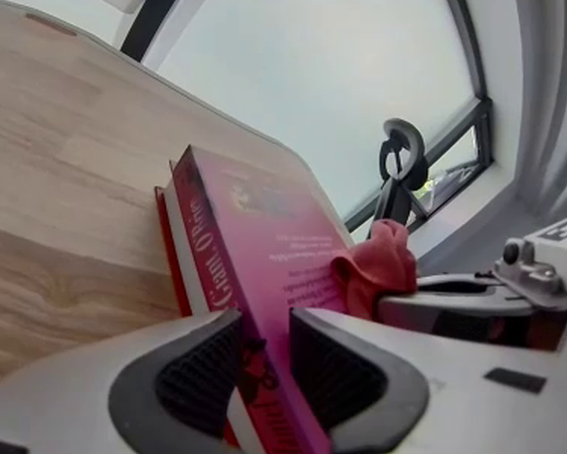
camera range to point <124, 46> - 460 mm
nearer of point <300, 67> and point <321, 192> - Point <321, 192>
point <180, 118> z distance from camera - 310 mm
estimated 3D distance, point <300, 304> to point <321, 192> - 467 mm
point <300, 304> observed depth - 129 mm
